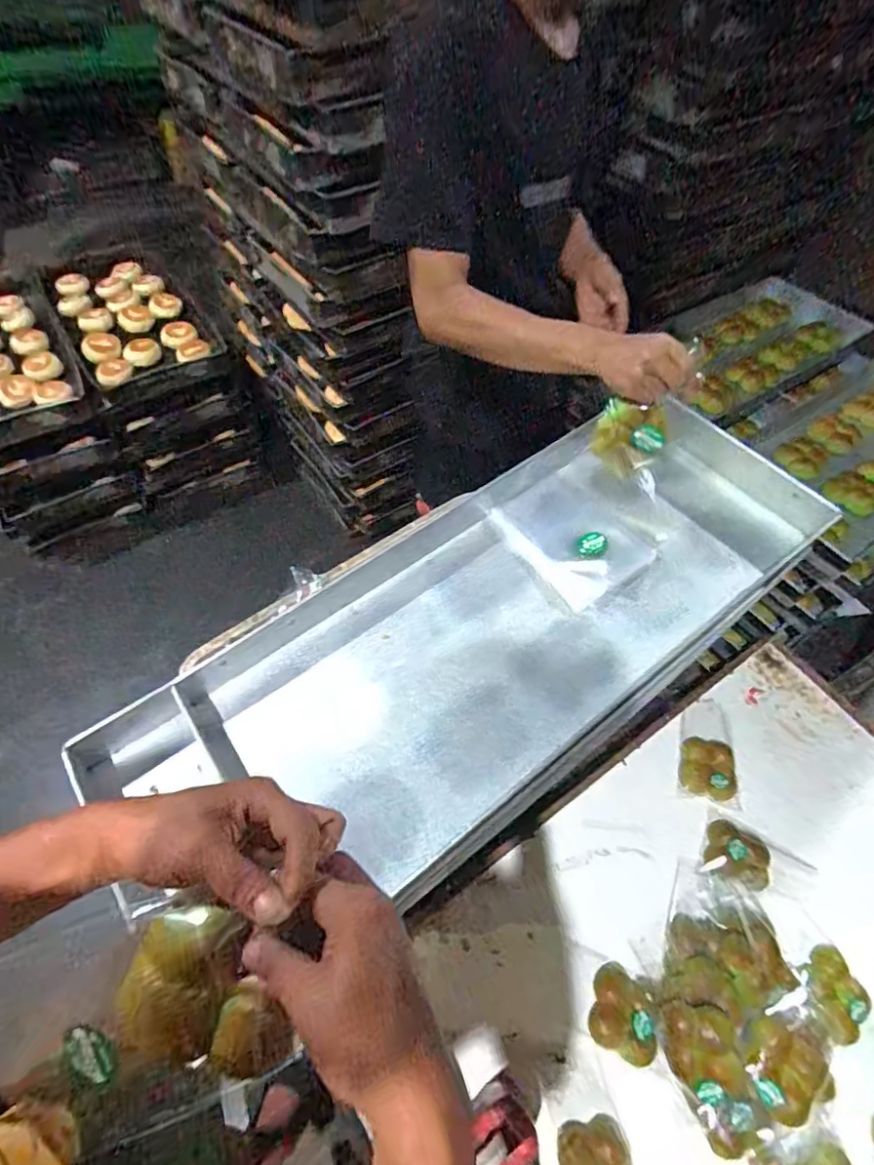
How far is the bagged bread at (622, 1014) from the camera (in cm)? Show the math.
Opposite edges: (617, 963), (626, 1062)
Real size ≈ 15.6 cm
Size in pixels = √((626 - 617)² + (1062 - 963)²) = 99 px
Focal length ≈ 570 px
Depth = focal length × real size / size in pixels = 570 × 15.6 / 99 = 89.8 cm
